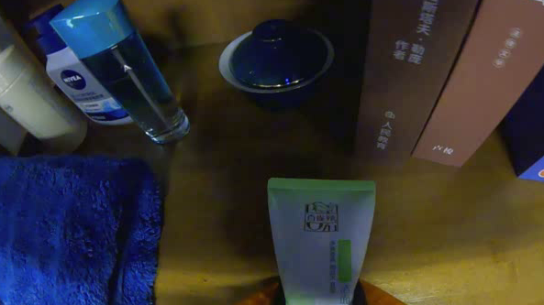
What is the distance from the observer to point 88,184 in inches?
5.79

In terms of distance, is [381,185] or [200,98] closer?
[381,185]

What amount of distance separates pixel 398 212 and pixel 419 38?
0.12 metres

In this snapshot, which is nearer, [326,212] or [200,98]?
[326,212]

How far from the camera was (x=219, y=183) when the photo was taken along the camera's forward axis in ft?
0.67

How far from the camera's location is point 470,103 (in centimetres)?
12.2

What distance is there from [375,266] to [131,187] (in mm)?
154

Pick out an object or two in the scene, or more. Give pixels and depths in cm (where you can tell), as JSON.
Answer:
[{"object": "wooden countertop", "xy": [489, 259], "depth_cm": 14.1}, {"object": "blue label", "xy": [82, 81], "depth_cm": 19.3}, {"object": "cream pump dispenser", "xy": [16, 81]}, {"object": "blue cap", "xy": [94, 21], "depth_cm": 11.7}, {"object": "folded blue terry towel", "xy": [53, 255]}, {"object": "dark blue lidded bowl", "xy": [276, 59], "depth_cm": 18.5}]

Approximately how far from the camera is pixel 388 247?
161 mm

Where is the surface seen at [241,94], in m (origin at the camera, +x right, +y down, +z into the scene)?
(-0.026, -0.055, 0.247)

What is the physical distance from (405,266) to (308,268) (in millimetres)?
73

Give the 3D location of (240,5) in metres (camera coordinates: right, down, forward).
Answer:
(-0.034, -0.155, 0.247)

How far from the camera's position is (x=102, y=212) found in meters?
0.14

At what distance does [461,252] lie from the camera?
0.488 feet

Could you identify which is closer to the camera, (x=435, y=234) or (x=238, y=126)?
(x=435, y=234)

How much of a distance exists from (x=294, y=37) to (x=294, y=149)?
3.55 inches

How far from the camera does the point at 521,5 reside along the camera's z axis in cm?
6.6

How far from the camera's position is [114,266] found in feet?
0.46
